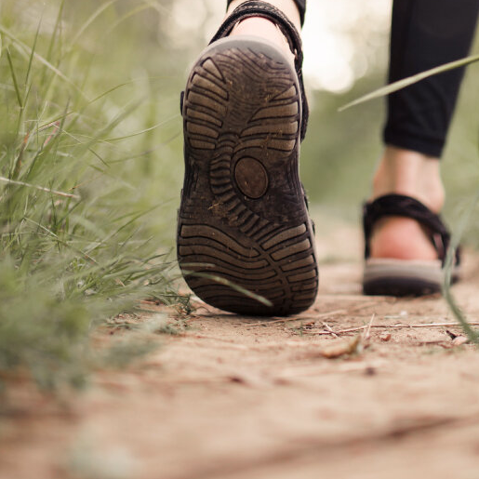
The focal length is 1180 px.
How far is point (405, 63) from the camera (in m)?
1.076
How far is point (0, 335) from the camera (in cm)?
65.0
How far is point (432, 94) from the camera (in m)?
1.086
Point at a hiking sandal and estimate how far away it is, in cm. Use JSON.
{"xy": [246, 174], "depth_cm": 85.3}
